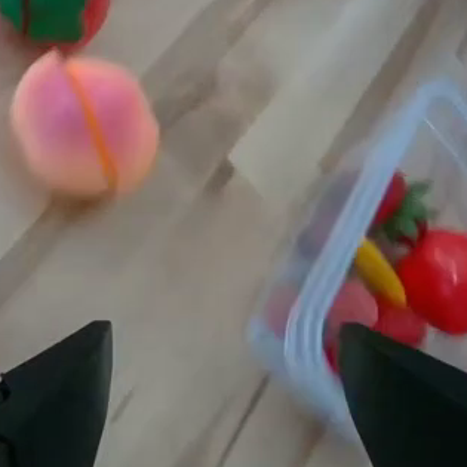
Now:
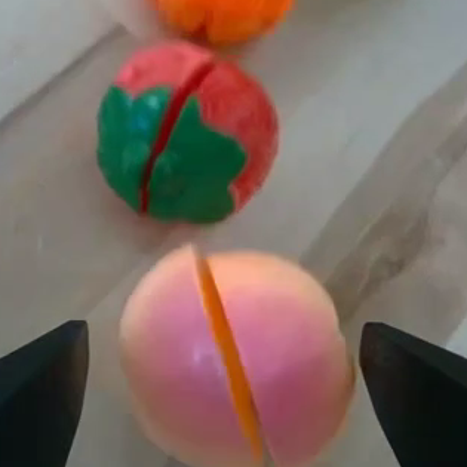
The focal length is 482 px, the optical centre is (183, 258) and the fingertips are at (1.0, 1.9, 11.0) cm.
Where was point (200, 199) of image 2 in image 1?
[62, 23]
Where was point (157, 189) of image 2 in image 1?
[34, 11]
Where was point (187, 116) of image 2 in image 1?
out of view
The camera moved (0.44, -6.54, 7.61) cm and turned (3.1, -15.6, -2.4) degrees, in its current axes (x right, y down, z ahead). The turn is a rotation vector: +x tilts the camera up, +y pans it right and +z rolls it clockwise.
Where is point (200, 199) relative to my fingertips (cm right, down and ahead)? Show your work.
Match in image 1: (62, 23)
Lens distortion: small
With the camera's turn undone = (62, 23) rotated by (-3.1, 15.6, 2.4) degrees = (206, 58)
Parallax in y = 58 - 199 = -141 px
Pixels from centre = 58 - 258 = -200 px
Depth = (focal length * move down - pixels from centre * move ahead) / parallax = (482 * (-6.54) - (-200) * 7.61) / (-141) = (-3152.28 - (-1522)) / (-141) = -1630.28 / (-141) = 11.6 cm
Right of the camera = (x - centre x) * depth / focal length = (200 - 183) * 11.6 / 482 = 0.4 cm
Down from the camera = (y - centre y) * depth / focal length = (199 - 258) * 11.6 / 482 = -1.4 cm
From the fingertips = (right, down, depth) - fingertips = (0.4, -1.4, 11.6) - (1.0, 1.9, 11.0) = (-0.6, -3.3, 0.6) cm
Between the fingers? no
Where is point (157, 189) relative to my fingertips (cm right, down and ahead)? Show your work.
Match in image 1: (34, 11)
Lens distortion: small
With the camera's turn undone = (34, 11) rotated by (-3.1, 15.6, 2.4) degrees = (181, 49)
Parallax in y = 49 - 189 = -140 px
Pixels from centre = 49 - 258 = -209 px
Depth = (focal length * move down - pixels from centre * move ahead) / parallax = (482 * (-6.54) - (-209) * 7.61) / (-140) = (-3152.28 - (-1590.49)) / (-140) = -1561.79 / (-140) = 11.2 cm
Right of the camera = (x - centre x) * depth / focal length = (157 - 183) * 11.2 / 482 = -0.6 cm
Down from the camera = (y - centre y) * depth / focal length = (189 - 258) * 11.2 / 482 = -1.6 cm
From the fingertips = (right, down, depth) - fingertips = (-0.6, -1.6, 11.2) - (1.0, 1.9, 11.0) = (-1.6, -3.5, 0.2) cm
Between the fingers? no
